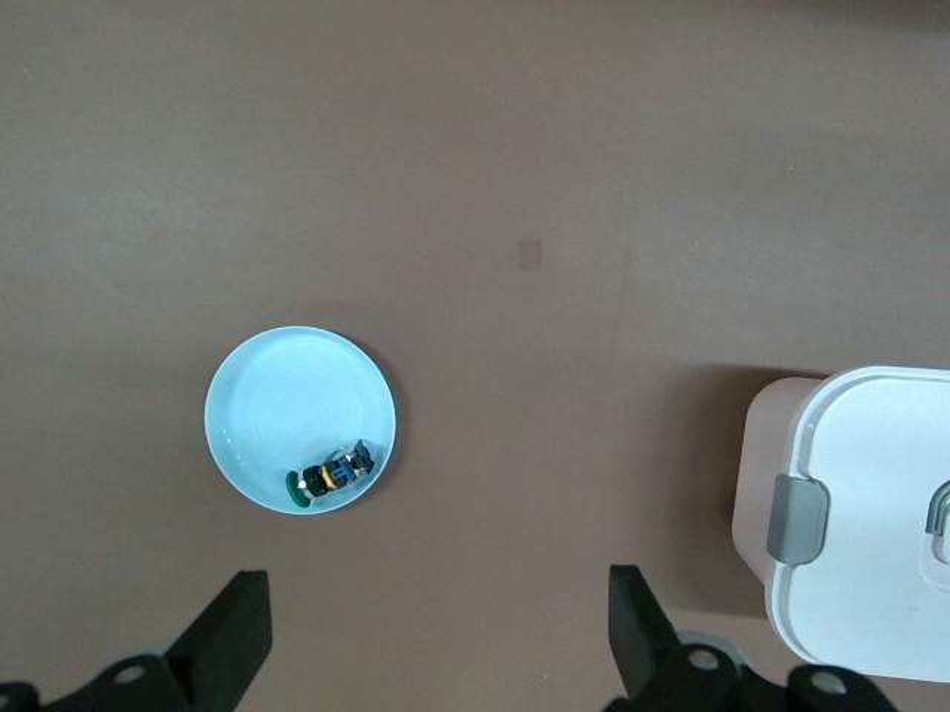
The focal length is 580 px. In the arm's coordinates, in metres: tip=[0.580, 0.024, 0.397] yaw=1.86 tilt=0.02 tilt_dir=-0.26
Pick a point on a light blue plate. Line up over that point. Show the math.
Light blue plate: pixel (294, 393)
Going straight down, the gripper lands at: (473, 383)
Error right in the image: about -0.177 m
Error up in the image: about -0.007 m
Image right, in the arm's axes = (cos(yaw), sin(yaw)) = (cos(1.86), sin(1.86)) = (-0.285, 0.958)
Image up, in the arm's axes = (-sin(yaw), cos(yaw)) = (-0.958, -0.285)
Move = error right * image right + error up * image up = -0.177 * (-0.285, 0.958) + (-0.007) * (-0.958, -0.285) = (0.057, -0.168) m
Goal = tip + move = (0.580, 0.024) + (0.057, -0.168) = (0.637, -0.144) m
Distance to move = sqrt(0.057^2 + (-0.168)^2) = 0.177 m
Lined up before moving (within 0.02 m)? 0.177 >= 0.02, so no
